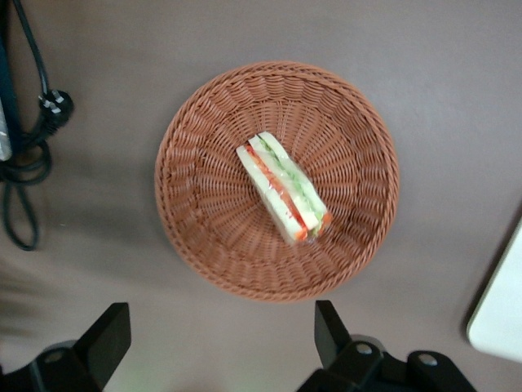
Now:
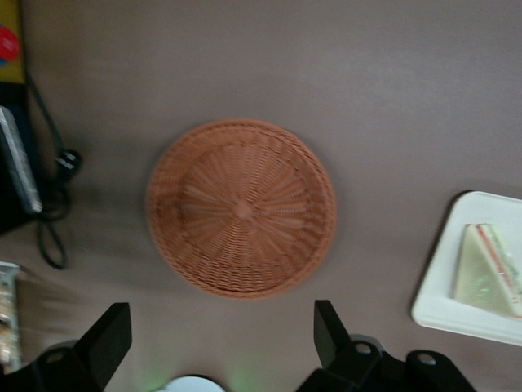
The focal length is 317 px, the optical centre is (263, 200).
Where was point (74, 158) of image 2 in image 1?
[63, 100]
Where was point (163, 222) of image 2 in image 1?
[173, 193]
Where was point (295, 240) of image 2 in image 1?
[337, 231]
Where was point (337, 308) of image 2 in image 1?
[375, 320]
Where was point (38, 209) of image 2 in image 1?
[4, 155]
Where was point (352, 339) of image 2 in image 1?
on the gripper
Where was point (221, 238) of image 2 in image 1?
[243, 222]
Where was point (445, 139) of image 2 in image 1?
out of view
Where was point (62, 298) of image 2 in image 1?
[27, 288]
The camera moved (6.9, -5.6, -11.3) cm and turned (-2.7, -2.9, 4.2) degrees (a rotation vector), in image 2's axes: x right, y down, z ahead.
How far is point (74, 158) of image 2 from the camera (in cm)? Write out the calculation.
In image 1: (63, 100)
Lens distortion: small
With the camera's turn undone = (63, 100) rotated by (2.7, 2.9, -4.2) degrees = (75, 101)
Parallax in y = 101 - 158 = -57 px
Pixels from centre = 101 - 200 = -99 px
Depth = (focal length * move down - pixels from centre * move ahead) / parallax = (317 * (-5.6) - (-99) * (-11.3)) / (-57) = (-1775.2 - 1118.7) / (-57) = -2893.9 / (-57) = 50.8 cm
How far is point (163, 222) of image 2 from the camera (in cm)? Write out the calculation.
In image 1: (173, 193)
Lens distortion: small
With the camera's turn undone = (173, 193) rotated by (2.7, 2.9, -4.2) degrees = (189, 184)
Parallax in y = 184 - 222 = -38 px
Pixels from centre = 184 - 200 = -16 px
Depth = (focal length * move down - pixels from centre * move ahead) / parallax = (317 * (-5.6) - (-16) * (-11.3)) / (-38) = (-1775.2 - 180.8) / (-38) = -1956 / (-38) = 51.5 cm
